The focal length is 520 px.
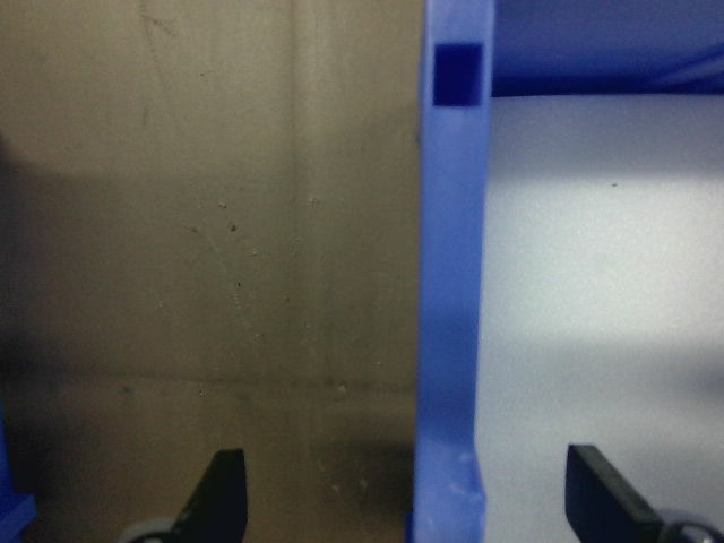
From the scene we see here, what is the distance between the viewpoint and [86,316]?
25.1 cm

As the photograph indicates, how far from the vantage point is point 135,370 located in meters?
0.255

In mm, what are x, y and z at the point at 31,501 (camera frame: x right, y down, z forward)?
(-174, 120, 270)

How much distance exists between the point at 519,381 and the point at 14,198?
0.248m

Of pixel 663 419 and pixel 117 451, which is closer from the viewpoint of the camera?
pixel 663 419

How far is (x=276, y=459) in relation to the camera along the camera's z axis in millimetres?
258

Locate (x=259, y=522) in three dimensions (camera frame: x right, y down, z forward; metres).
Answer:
(-0.054, 0.128, 0.266)

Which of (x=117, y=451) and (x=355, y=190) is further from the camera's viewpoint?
(x=117, y=451)

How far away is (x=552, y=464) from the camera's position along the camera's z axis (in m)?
0.243

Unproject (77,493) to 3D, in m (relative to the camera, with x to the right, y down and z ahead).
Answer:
(-0.151, 0.117, 0.272)

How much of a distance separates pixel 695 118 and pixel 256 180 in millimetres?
183

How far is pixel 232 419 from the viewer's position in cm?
25.5

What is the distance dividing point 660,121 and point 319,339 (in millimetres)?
171

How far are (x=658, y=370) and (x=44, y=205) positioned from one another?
0.946ft

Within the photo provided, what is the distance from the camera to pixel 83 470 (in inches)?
10.59

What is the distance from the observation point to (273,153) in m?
0.228

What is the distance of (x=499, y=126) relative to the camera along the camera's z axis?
0.711 ft

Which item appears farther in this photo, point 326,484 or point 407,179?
point 326,484

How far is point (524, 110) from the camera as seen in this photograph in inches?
8.45

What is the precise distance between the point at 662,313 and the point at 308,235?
15.8 centimetres
